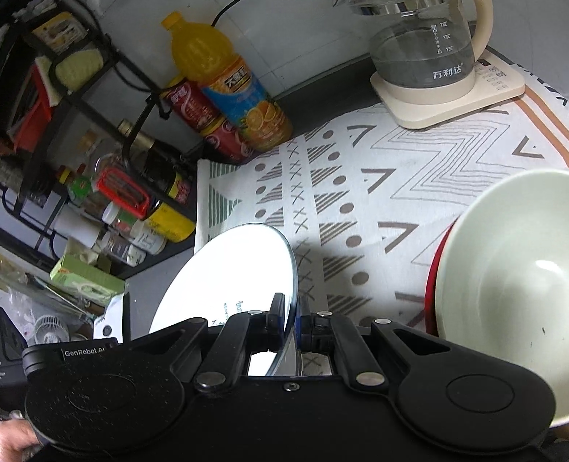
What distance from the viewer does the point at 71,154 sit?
1.422 ft

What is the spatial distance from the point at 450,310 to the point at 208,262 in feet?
0.577

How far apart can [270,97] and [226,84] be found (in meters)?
0.080

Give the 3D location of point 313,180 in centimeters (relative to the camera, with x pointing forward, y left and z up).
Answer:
(35.6, -3.9, 6.8)

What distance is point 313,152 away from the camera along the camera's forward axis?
0.382 meters

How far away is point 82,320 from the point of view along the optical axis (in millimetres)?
1134

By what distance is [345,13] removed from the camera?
31.7cm

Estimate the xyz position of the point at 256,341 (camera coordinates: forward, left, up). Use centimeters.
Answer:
(9.7, 1.1, -4.2)

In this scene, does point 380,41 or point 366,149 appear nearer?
point 380,41

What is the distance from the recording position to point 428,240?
0.775 ft

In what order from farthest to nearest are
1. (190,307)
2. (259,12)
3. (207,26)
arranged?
(259,12), (207,26), (190,307)

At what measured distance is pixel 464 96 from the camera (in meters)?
0.256

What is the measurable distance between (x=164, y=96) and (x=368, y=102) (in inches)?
12.49

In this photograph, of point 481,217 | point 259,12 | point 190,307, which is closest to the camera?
point 481,217

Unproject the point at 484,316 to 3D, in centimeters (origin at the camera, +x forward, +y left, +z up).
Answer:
(15.6, -15.0, -6.4)

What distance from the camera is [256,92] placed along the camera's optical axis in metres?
0.359

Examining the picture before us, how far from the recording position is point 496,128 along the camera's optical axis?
23.7 centimetres

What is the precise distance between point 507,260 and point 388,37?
0.255 metres

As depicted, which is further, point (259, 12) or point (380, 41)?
point (259, 12)

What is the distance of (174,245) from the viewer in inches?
17.13

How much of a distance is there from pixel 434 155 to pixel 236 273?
255 mm

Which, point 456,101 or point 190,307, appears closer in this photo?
point 190,307

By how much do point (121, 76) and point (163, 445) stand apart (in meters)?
0.487
